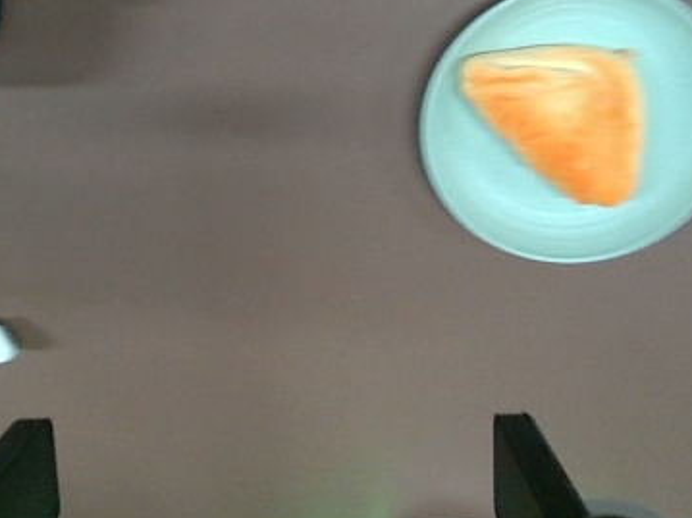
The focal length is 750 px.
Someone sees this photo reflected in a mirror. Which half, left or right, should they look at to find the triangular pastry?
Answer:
left
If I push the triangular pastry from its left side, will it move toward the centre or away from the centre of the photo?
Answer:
away from the centre
